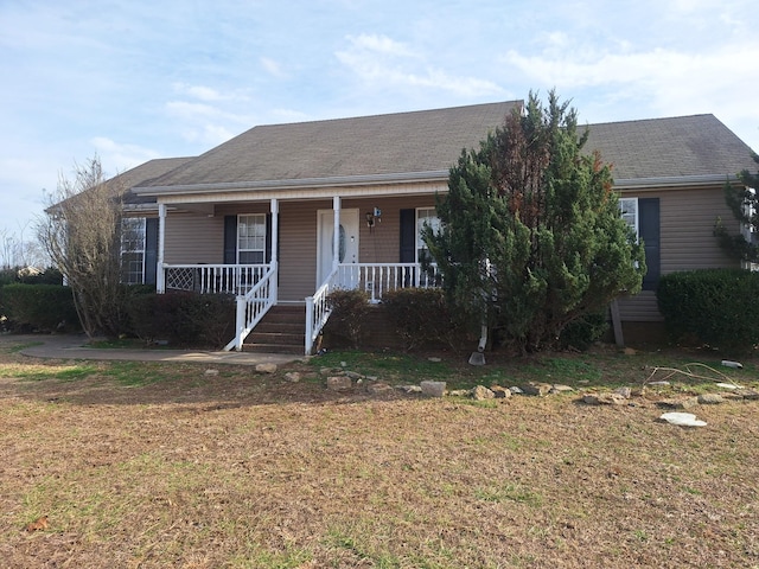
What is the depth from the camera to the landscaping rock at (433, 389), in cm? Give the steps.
Opposite edges: (420, 388), (446, 389)
Actual size across the line of sight ≈ 31.2 cm
Size in the image = √((446 - 420)² + (389 - 388)²) = 26 px
Focal length ≈ 550 px
Distance from the camera = focal length × actual size / size in the image = 550 × 31.2 / 26 = 660.0 cm
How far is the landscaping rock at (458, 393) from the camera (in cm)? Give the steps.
Opposite edges: (448, 393), (471, 393)
Actual size across the line of sight ≈ 27.4 cm
Size in the image = 471 - 448 = 23 px
Distance from the camera = focal length × actual size / size in the image = 550 × 27.4 / 23 = 655.2 cm
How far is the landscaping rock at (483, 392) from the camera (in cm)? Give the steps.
Opposite edges: (471, 394), (495, 394)
Actual size across the line of sight ≈ 26.9 cm
Size in the image = 495 - 471 = 24 px
Distance from the camera = focal length × actual size / size in the image = 550 × 26.9 / 24 = 616.5 cm
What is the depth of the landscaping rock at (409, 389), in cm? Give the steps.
Opposite edges: (395, 389), (421, 389)
Actual size across the line of sight ≈ 31.7 cm
Size in the image = 421 - 395 = 26 px
Distance from the camera = focal length × actual size / size in the image = 550 × 31.7 / 26 = 670.6 cm
